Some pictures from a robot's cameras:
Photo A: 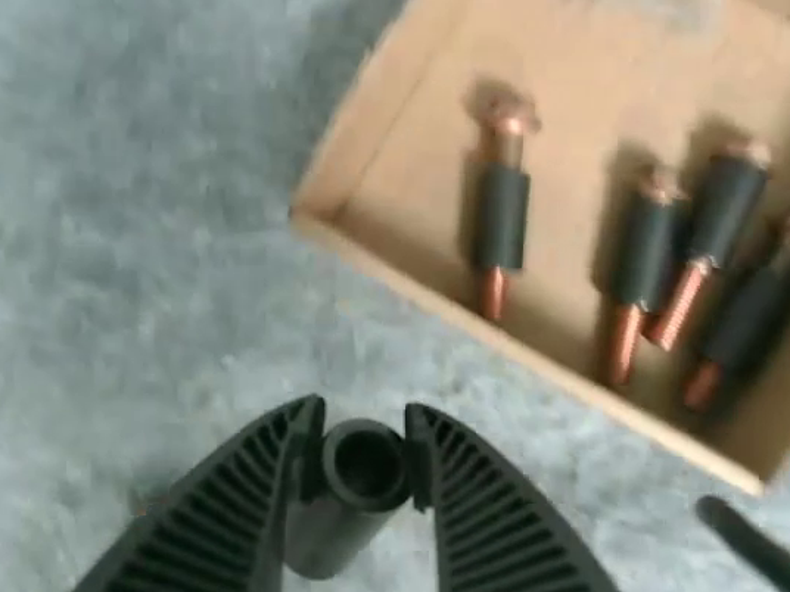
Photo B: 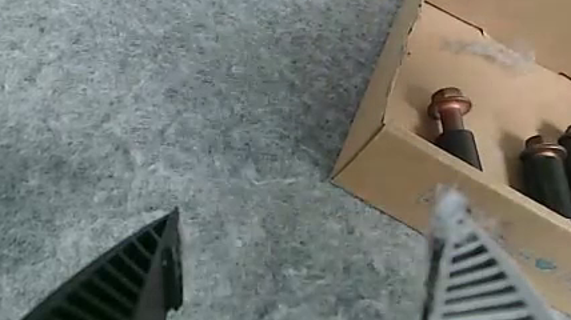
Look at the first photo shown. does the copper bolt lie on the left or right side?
right
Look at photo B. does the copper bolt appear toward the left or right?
right
